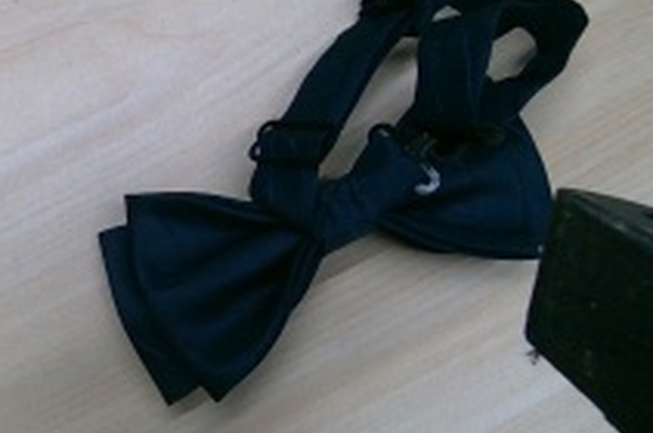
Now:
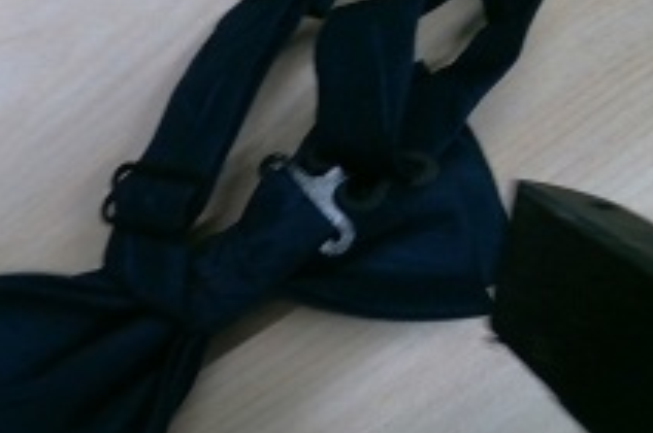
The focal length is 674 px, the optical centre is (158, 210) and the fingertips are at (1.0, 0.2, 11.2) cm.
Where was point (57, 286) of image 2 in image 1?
[213, 201]
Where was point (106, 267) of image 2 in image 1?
[251, 192]
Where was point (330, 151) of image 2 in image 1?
[424, 123]
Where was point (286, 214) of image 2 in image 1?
[389, 163]
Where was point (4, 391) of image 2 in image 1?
[163, 278]
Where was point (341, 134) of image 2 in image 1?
[435, 107]
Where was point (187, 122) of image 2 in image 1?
[318, 95]
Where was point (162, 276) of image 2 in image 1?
[298, 196]
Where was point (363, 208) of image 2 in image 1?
[448, 160]
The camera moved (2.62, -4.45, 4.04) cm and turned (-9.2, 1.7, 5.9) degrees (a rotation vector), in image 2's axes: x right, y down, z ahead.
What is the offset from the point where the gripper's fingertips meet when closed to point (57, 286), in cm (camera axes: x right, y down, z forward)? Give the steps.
Same point in image 1: (213, 201)
Lens distortion: small
With the camera's turn undone = (213, 201) rotated by (9.2, -1.7, -5.9) degrees = (187, 87)
Disparity in y = 87 - 286 = -199 px
Pixels from centre = 87 - 210 = -123 px
Depth = (focal length · move down - pixels from centre · move ahead) / disparity = (674 · (-4.45) - (-123) · 4.04) / (-199) = (-2999.3 - (-496.92)) / (-199) = -2502.38 / (-199) = 12.6 cm
Right of the camera = (x - centre x) · depth / focal length = (57 - 158) · 12.6 / 674 = -1.9 cm
Down from the camera = (y - centre y) · depth / focal length = (286 - 210) · 12.6 / 674 = 1.4 cm
From the fingertips = (right, down, depth) - fingertips = (-1.9, 1.4, 12.6) - (1.0, 0.2, 11.2) = (-2.9, 1.2, 1.4) cm
Would the fingertips close on that exact spot? maybe
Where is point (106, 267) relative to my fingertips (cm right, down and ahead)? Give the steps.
Same point in image 1: (251, 192)
Lens distortion: small
With the camera's turn undone = (251, 192) rotated by (9.2, -1.7, -5.9) degrees = (224, 74)
Disparity in y = 74 - 267 = -193 px
Pixels from centre = 74 - 210 = -136 px
Depth = (focal length · move down - pixels from centre · move ahead) / disparity = (674 · (-4.45) - (-136) · 4.04) / (-193) = (-2999.3 - (-549.44)) / (-193) = -2449.86 / (-193) = 12.7 cm
Right of the camera = (x - centre x) · depth / focal length = (106 - 158) · 12.7 / 674 = -1.0 cm
Down from the camera = (y - centre y) · depth / focal length = (267 - 210) · 12.7 / 674 = 1.1 cm
From the fingertips = (right, down, depth) - fingertips = (-1.0, 1.1, 12.7) - (1.0, 0.2, 11.2) = (-2.0, 0.9, 1.5) cm
Would the fingertips close on that exact spot? maybe
